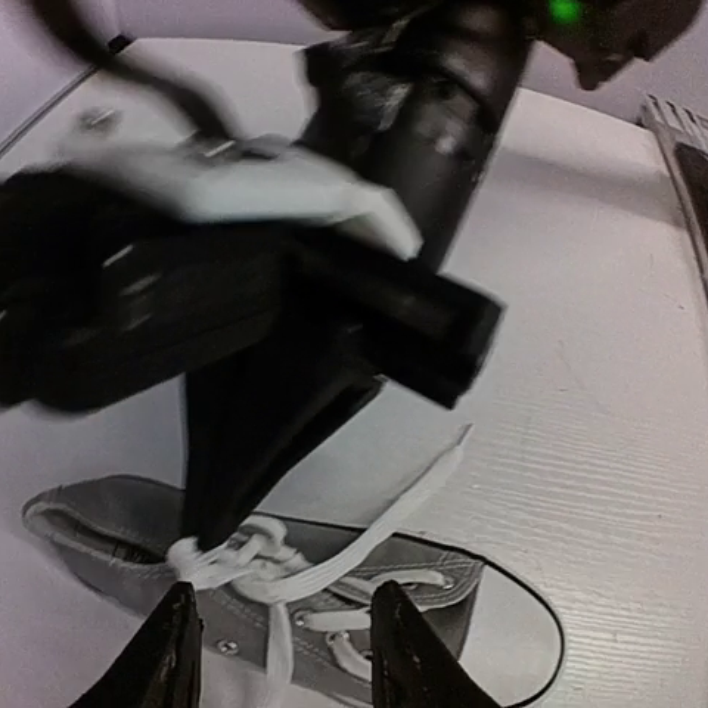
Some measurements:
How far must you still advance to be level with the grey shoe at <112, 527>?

8.7 centimeters

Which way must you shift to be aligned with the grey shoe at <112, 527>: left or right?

left

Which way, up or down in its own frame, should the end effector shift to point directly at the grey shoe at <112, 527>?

down

